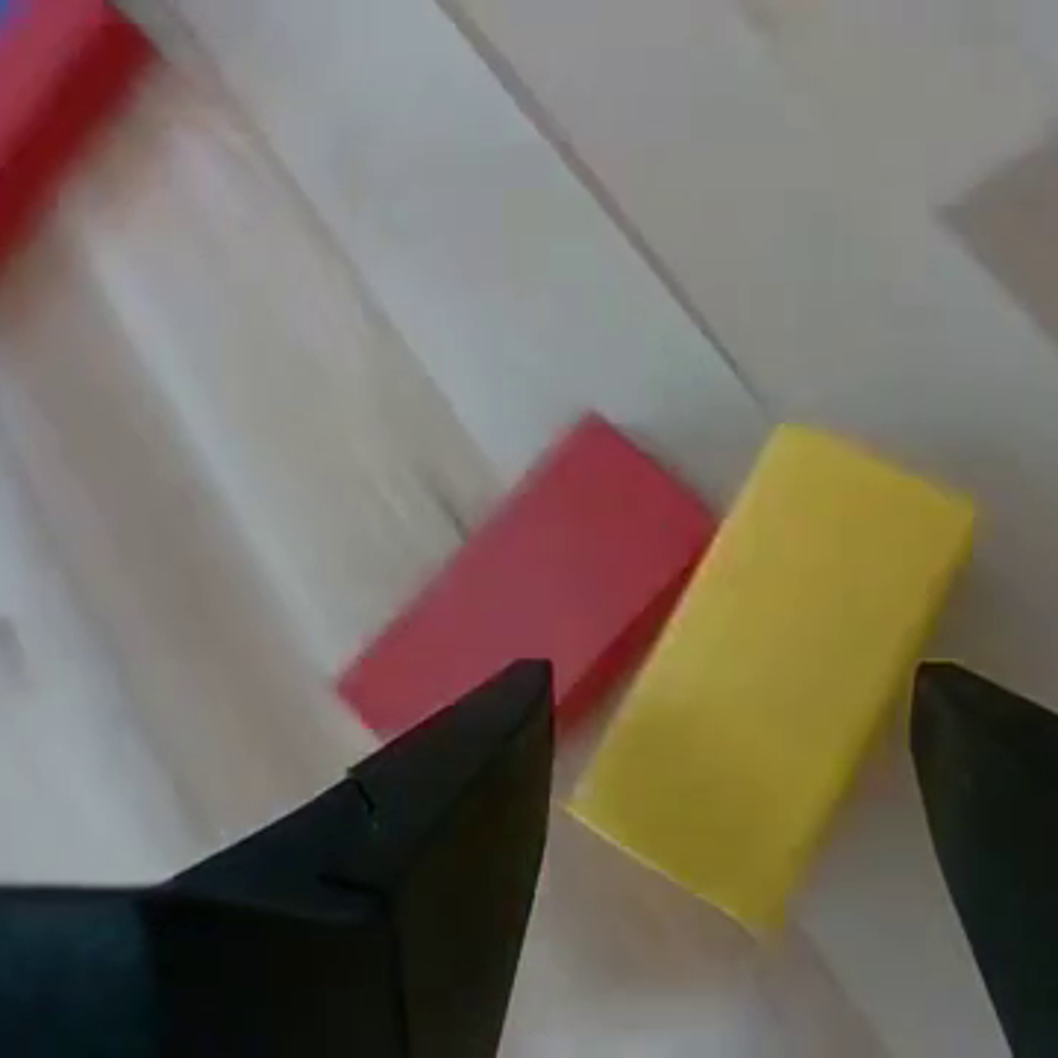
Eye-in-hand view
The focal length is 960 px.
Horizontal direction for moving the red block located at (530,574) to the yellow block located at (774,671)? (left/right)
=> Right.
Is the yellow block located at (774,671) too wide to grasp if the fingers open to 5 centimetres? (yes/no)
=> No.
